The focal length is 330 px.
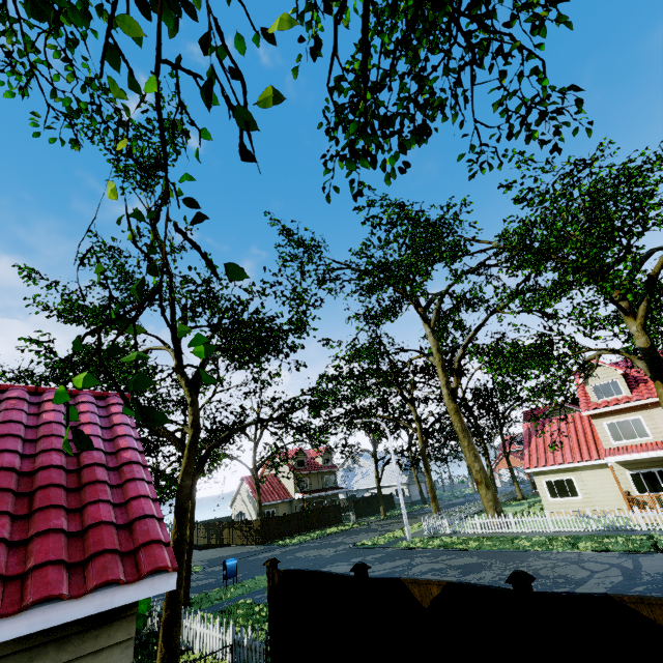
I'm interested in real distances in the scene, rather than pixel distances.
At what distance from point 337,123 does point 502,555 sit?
67.2ft

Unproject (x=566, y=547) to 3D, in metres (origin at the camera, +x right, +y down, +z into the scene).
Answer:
(11.46, 10.55, 16.19)

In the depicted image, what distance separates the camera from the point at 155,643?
11.4 m

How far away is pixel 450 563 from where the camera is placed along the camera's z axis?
54.9 ft

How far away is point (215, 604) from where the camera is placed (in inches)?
600

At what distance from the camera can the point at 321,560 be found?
21.4 m

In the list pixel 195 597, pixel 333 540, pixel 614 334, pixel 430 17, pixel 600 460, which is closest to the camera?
pixel 430 17

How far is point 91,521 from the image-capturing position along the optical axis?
14.7ft

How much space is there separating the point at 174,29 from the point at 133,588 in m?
5.61

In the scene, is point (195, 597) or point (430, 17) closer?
point (430, 17)

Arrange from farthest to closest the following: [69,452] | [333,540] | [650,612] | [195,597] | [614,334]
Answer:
[333,540] → [195,597] → [614,334] → [650,612] → [69,452]

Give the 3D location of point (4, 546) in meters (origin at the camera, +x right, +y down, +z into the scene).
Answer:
(-3.79, 2.49, 3.84)

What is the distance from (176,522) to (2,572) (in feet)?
21.1

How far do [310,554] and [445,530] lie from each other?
32.7ft

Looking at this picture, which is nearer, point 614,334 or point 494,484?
point 614,334

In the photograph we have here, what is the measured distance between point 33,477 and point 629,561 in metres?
19.6

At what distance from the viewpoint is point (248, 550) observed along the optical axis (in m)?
30.1

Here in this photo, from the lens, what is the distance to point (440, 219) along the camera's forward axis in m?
13.4

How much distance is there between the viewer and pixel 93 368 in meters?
8.30

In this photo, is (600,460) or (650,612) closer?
(650,612)

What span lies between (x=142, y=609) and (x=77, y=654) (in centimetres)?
916

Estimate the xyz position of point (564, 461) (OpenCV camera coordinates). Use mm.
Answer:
(16257, 9088, 23172)

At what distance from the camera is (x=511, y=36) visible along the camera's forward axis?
3186 millimetres
